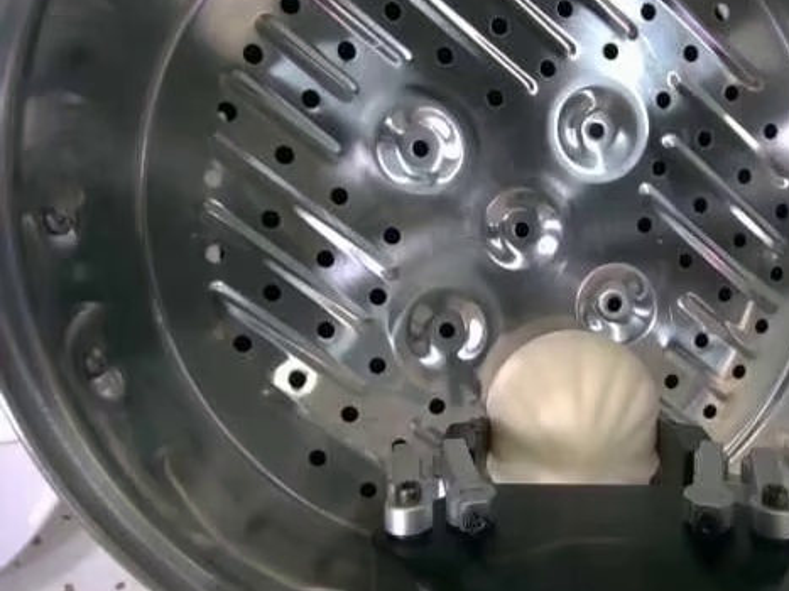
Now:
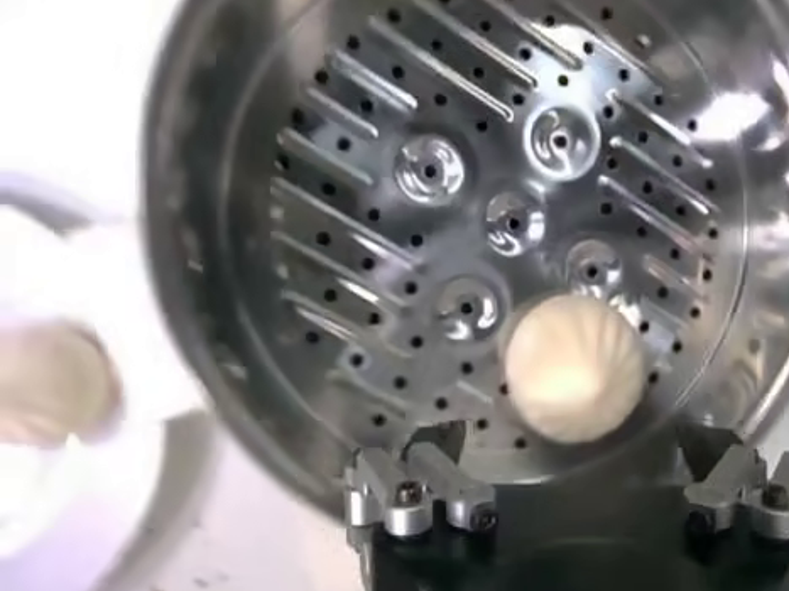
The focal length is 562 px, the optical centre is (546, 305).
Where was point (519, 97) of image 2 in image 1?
[550, 65]
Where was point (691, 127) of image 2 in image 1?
[769, 134]
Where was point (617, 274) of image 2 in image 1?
[646, 311]
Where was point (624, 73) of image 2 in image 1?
[691, 51]
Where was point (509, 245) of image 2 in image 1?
[511, 257]
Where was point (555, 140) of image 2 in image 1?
[588, 129]
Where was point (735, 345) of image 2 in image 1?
[786, 418]
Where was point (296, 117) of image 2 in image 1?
[251, 54]
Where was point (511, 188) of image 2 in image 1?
[523, 183]
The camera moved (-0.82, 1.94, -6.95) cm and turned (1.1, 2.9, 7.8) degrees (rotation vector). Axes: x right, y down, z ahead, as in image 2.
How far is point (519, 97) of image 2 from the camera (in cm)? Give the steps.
In image 1: (550, 65)
Lens distortion: small
Corrected for the turn = (550, 65) rotated by (-1.1, -2.9, -7.8) degrees = (490, 81)
Shift in x = 490 - 519 = -29 px
Pixels from centre = 490 - 546 = -56 px
Depth = (focal length × move right - pixels from centre × move ahead) / shift = (562 × (-0.82) - (-56) × (-6.95)) / (-29) = (-460.84 - 389.2) / (-29) = -850.04 / (-29) = 29.3 cm
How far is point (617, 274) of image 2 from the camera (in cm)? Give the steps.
In image 1: (646, 311)
Lens distortion: small
Corrected for the turn = (646, 311) rotated by (-1.1, -2.9, -7.8) degrees = (618, 310)
Shift in y = 310 - 274 = 36 px
Pixels from centre = 310 - 305 = 5 px
Depth = (focal length × move down - pixels from centre × move ahead) / shift = (562 × 1.94 - 5 × (-6.95)) / 36 = (1090.28 - (-34.75)) / 36 = 1125.03 / 36 = 31.3 cm
